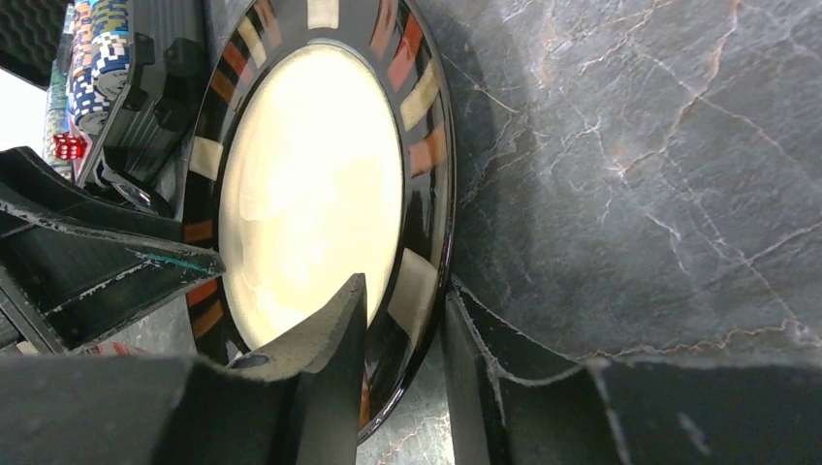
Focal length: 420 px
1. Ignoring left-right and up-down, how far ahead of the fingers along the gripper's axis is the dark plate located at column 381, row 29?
0.077 m.
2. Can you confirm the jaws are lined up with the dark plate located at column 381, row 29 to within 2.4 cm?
No.
